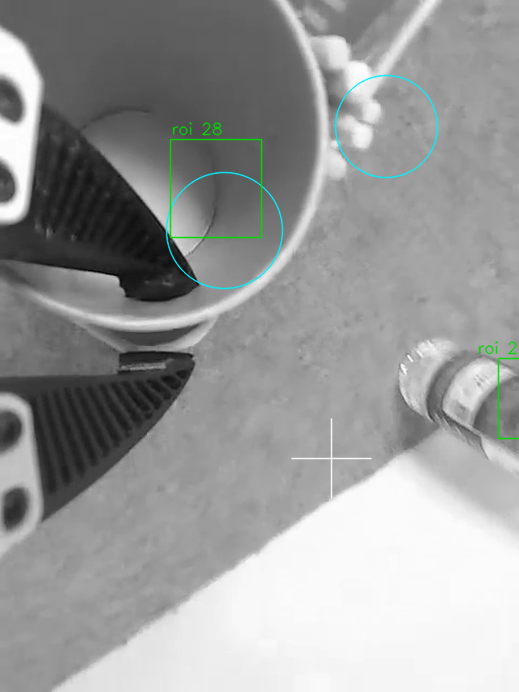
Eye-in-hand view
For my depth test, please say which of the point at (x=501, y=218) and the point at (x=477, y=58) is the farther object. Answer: The point at (x=501, y=218)
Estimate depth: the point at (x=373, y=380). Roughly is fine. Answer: 40cm
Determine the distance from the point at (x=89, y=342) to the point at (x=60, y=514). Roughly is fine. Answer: 12cm
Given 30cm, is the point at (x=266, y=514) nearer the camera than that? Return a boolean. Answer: False
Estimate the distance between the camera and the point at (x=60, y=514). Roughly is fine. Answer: 32cm
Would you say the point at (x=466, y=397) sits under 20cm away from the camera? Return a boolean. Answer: False
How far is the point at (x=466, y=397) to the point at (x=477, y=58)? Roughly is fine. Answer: 24cm
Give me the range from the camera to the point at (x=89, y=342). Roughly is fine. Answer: 29cm
